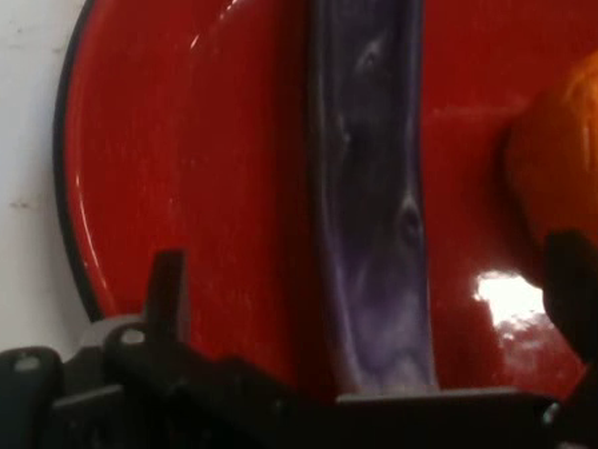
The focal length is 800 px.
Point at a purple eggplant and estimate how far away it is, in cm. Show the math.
Position in the image: (371, 142)
Edges: (309, 125), (418, 122)
Span in the image = √((418 - 309)² + (125 - 122)²) = 109 px
Physical span ≈ 3.0 cm
Depth = focal length · physical span / span in the image = 800 · 3.0 / 109 = 22.0 cm
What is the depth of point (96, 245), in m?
0.21
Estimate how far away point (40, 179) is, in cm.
25.6
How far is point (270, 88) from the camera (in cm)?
26.2
